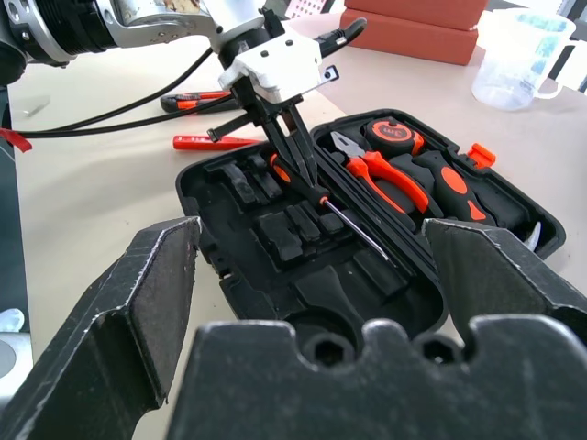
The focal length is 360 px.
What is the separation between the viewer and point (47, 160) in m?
0.387

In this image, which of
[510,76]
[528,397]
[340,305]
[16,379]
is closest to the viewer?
[528,397]

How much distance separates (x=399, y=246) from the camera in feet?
0.954

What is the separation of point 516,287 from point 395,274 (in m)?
0.225

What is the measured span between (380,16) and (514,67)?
10.09 inches

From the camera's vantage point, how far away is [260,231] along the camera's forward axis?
305 mm

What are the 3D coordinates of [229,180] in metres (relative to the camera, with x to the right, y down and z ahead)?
(-0.055, -0.037, 0.342)

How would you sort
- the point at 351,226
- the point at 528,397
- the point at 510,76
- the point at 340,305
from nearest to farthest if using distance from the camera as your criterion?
the point at 528,397
the point at 340,305
the point at 351,226
the point at 510,76

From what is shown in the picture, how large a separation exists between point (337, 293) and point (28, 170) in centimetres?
34.3

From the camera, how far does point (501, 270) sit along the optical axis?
68 millimetres

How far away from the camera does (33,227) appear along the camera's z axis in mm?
323

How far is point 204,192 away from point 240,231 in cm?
5.8

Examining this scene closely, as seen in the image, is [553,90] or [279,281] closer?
[279,281]

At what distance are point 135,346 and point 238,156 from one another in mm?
317

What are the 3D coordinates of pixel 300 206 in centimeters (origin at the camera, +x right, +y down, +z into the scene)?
(1.1, -1.2, 32.8)

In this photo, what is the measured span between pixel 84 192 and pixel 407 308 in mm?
317

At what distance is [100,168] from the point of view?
15.06 inches

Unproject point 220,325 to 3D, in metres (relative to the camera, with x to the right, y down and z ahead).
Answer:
(-0.010, 0.015, 0.052)

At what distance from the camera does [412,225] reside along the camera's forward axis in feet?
1.016

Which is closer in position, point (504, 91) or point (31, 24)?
point (31, 24)

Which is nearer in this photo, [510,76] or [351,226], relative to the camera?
[351,226]

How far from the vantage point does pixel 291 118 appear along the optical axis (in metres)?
0.322

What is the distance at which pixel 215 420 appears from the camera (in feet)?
0.132
